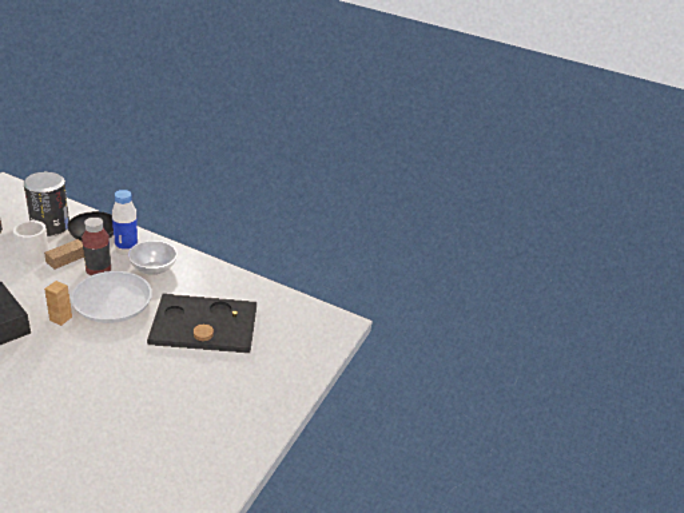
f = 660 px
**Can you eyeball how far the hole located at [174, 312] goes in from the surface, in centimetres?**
Around 0.6 centimetres

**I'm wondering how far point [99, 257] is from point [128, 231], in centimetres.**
Around 8.5 centimetres

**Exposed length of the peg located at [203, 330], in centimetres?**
Around 0.8 centimetres

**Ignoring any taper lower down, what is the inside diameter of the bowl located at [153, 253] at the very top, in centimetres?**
Around 8.6 centimetres

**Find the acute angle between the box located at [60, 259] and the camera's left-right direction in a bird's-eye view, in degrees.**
Around 50°

